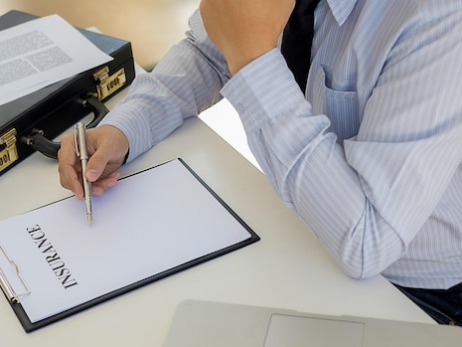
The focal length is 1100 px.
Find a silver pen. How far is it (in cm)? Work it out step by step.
Position in the image: (83, 159)
Edges: (77, 122), (90, 224)
Size in the image = sqrt((90 - 77)^2 + (224 - 122)^2) = 103 px
Real size ≈ 12.8 cm
Depth = focal length * real size / size in the image = 1100 * 12.8 / 103 = 136.7 cm
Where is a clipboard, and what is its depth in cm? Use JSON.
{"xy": [110, 246], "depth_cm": 129.4}
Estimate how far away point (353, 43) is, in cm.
128.2
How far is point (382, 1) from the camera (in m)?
1.264
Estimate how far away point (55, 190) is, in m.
1.418
